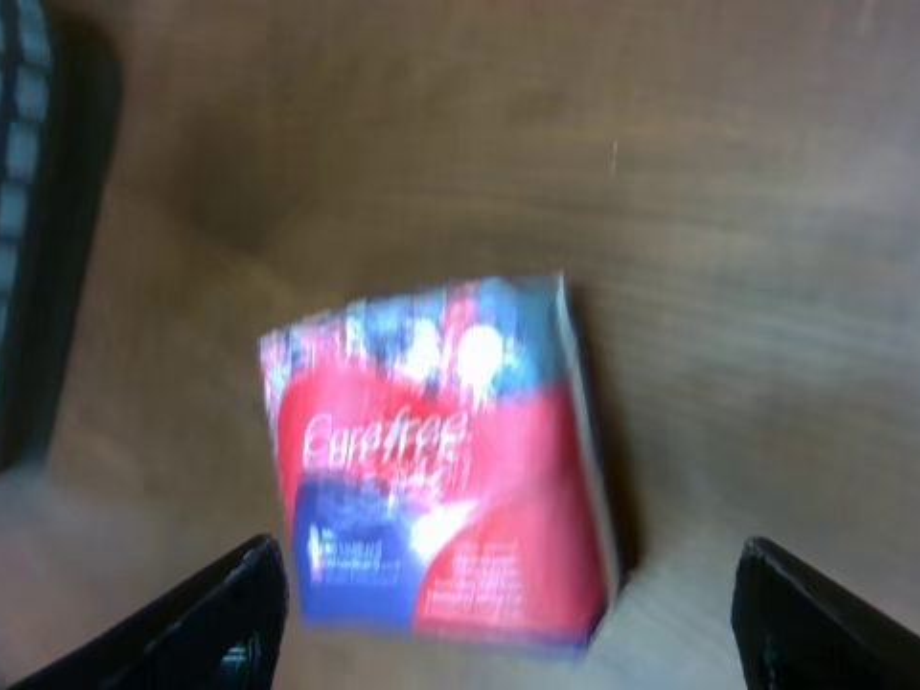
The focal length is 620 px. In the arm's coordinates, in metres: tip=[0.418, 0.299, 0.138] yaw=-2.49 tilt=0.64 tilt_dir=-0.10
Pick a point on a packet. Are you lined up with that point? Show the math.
Packet: at (445, 505)
Where the gripper would land if lowered straight down: (700, 438)
Error right in the picture ≈ -0.071 m
Error up in the picture ≈ -0.020 m
Picture right, in the arm's axes = (cos(yaw), sin(yaw)) = (cos(-2.49), sin(-2.49)) = (-0.795, -0.606)
Picture up, in the arm's axes = (-sin(yaw), cos(yaw)) = (0.606, -0.795)
Move = error right * picture right + error up * picture up = -0.071 * (-0.795, -0.606) + (-0.020) * (0.606, -0.795) = (0.044, 0.059) m
New position = tip + move = (0.418, 0.299) + (0.044, 0.059) = (0.462, 0.358) m
Distance to move = sqrt(0.044^2 + 0.059^2) = 0.074 m
Lined up (within 0.02 m)? 0.074 >= 0.02, so no
